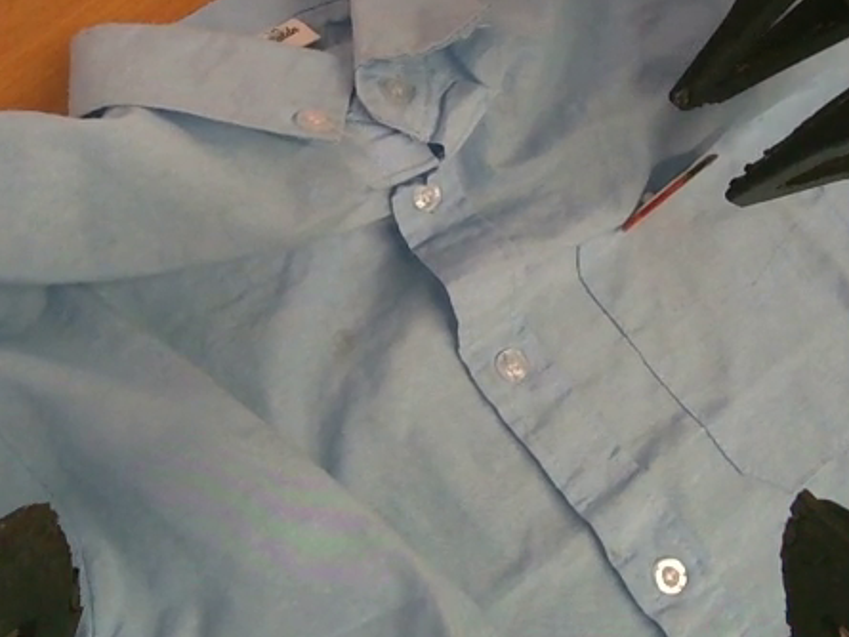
(1) Must the end effector translate rightward to align with the shirt seen at x=378, y=430?
Solution: No.
